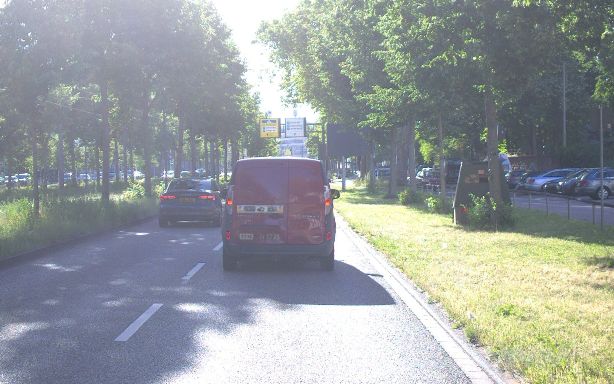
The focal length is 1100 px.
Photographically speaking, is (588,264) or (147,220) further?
(147,220)

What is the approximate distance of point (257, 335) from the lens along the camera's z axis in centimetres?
1052

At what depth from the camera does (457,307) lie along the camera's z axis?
12.0 m

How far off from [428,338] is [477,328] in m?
0.48

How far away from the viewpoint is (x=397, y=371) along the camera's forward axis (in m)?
8.71

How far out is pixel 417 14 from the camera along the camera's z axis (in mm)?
27381

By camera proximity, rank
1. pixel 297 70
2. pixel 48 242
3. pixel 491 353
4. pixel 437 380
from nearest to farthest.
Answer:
1. pixel 437 380
2. pixel 491 353
3. pixel 48 242
4. pixel 297 70

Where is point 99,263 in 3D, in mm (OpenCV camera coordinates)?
(-3548, 1290, 18941)

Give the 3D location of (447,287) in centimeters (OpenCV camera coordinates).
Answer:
(182, 127, 1399)

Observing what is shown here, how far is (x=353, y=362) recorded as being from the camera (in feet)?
29.9

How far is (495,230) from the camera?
26.1m

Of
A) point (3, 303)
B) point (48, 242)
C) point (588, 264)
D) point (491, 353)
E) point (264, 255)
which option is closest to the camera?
point (491, 353)

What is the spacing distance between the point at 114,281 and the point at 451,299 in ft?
18.1

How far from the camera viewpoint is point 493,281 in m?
15.0

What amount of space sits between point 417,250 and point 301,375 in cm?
1240

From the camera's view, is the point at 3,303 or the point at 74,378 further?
the point at 3,303

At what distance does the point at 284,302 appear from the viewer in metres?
13.1

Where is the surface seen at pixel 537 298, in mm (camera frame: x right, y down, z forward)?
(2770, 1298, 13032)

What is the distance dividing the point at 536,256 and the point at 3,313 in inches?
393

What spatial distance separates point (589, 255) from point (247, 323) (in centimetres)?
907

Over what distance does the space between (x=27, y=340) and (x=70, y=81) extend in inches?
606

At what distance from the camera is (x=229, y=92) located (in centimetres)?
5332

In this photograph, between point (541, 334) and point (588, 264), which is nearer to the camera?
point (541, 334)
